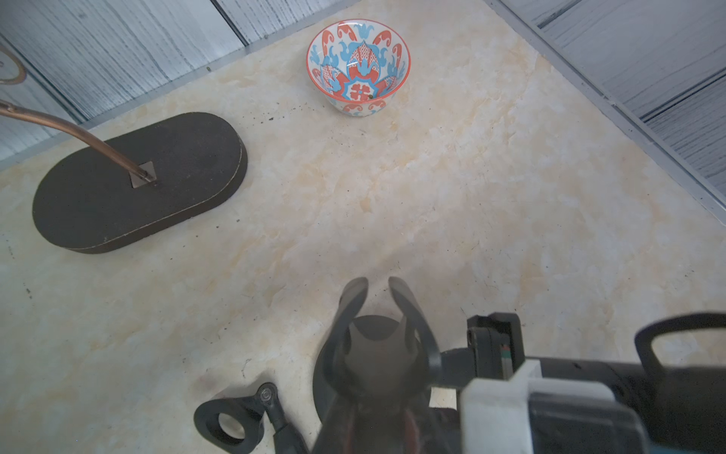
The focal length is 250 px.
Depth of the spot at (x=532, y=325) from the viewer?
roughly 267 millimetres
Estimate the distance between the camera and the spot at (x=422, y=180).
roughly 310 millimetres
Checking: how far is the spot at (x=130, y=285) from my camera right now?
roughly 266 millimetres
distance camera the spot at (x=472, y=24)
roughly 387 millimetres
